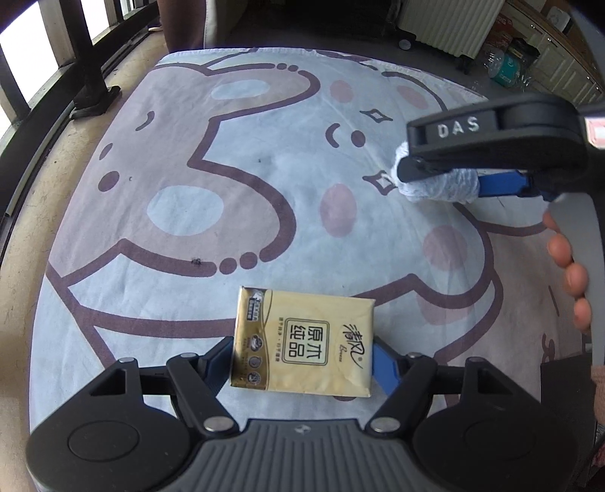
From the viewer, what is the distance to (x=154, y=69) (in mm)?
285

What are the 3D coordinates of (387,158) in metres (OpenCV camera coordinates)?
(0.081, -0.110, 0.240)

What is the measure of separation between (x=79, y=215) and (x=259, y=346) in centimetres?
21.2

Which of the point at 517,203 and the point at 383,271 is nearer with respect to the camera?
the point at 383,271

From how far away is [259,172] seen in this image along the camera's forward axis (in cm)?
21.8

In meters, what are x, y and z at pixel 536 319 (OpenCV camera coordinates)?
(0.228, 0.042, 0.200)

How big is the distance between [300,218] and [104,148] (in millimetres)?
231

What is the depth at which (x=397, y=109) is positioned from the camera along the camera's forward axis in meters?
0.277

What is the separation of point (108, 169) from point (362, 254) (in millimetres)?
246

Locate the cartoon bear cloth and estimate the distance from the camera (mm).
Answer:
(226, 181), 212 mm

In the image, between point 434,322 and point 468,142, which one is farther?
point 434,322

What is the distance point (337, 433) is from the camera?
5.8cm

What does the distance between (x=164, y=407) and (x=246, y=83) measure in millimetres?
327

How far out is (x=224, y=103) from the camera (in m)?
0.250

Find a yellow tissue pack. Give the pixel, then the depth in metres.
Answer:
[302, 340], 0.133 metres

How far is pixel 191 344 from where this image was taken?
0.546 feet

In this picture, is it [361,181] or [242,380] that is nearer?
[242,380]

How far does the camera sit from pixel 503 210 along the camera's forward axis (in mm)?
242

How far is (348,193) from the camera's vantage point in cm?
21.8
